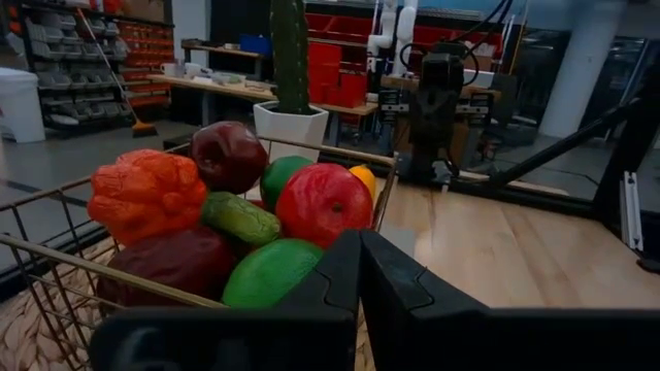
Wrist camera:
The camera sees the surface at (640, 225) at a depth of 606 millimeters.
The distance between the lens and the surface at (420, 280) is 70 millimeters.
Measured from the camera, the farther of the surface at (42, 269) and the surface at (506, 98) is the surface at (506, 98).
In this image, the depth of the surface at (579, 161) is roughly 3647 millimeters.
